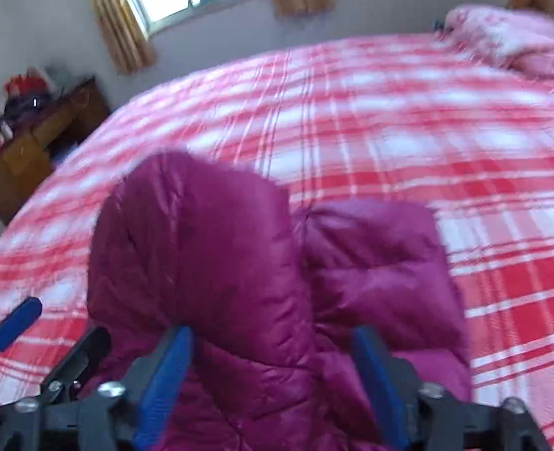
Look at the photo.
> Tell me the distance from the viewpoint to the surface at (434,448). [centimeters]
Measured from the camera, the surface at (434,448) is 4.7 centimeters away.
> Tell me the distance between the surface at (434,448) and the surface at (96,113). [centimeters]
The distance from the surface at (434,448) to the surface at (96,113) is 261.2 centimeters.
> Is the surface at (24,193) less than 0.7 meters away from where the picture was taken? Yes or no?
no
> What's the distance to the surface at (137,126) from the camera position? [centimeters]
Relative to the camera, the surface at (137,126) sits at a depth of 83.5 centimeters.
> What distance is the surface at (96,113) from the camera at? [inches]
Seen from the camera, the surface at (96,113) lies at a depth of 79.4 inches.
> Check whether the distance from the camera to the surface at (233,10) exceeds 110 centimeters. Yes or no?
yes
